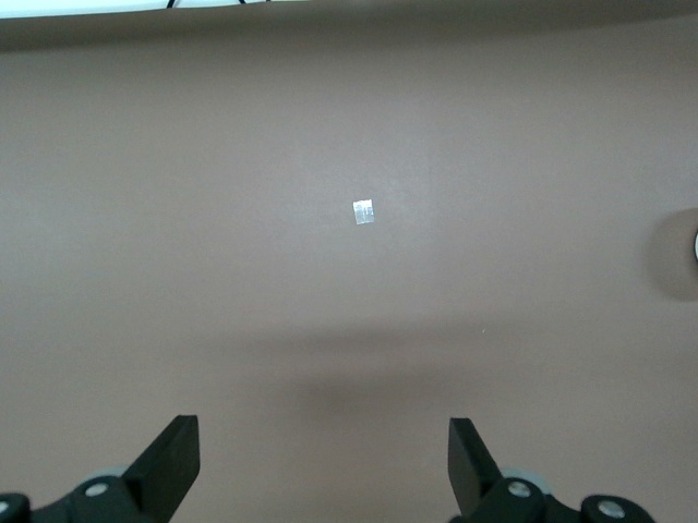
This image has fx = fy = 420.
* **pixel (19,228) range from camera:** 0.58 meters
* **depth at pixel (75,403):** 0.60 meters
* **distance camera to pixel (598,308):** 0.55 meters
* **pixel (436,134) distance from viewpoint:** 0.55 meters
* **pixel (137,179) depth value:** 0.57 meters
